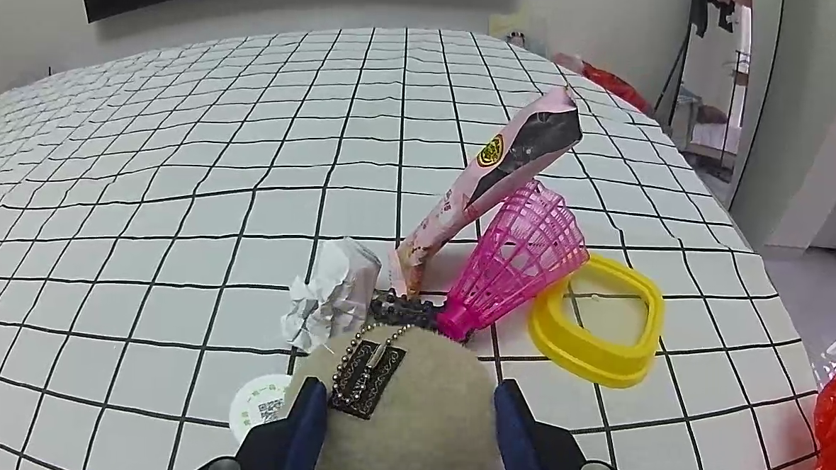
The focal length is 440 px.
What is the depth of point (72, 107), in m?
0.403
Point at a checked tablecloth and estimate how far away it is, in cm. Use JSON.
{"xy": [127, 245], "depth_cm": 23.6}
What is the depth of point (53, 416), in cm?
15.4
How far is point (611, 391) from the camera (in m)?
0.184
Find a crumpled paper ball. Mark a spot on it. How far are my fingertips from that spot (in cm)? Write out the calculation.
Where the fingertips would meet: at (410, 392), depth ≈ 13.1 cm
Crumpled paper ball: at (326, 294), depth ≈ 17.6 cm
Forward = object depth - fingertip depth = 17.6 - 13.1 = 4.5 cm
Right of the fingertips ≈ -3.5 cm
Down from the fingertips ≈ -2.8 cm
Distance = √(forward² + right² + down²) = √(4.5² + (-3.5)² + (-2.8)²) = 6.4 cm
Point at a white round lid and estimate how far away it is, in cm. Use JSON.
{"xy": [262, 408], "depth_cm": 16.1}
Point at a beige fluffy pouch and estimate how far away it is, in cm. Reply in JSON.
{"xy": [407, 436], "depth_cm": 11.7}
